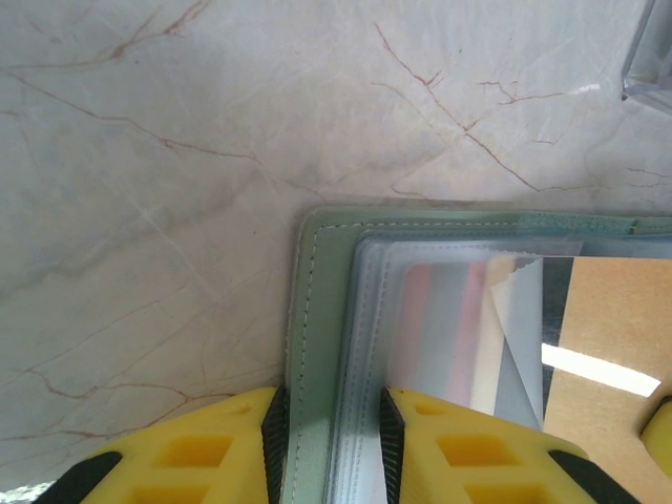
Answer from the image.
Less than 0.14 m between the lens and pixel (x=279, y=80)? Yes
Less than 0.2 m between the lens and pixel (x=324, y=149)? Yes
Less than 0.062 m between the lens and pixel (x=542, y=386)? No
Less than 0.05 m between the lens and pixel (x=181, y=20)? No
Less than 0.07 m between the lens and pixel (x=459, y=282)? No
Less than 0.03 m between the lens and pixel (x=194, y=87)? No
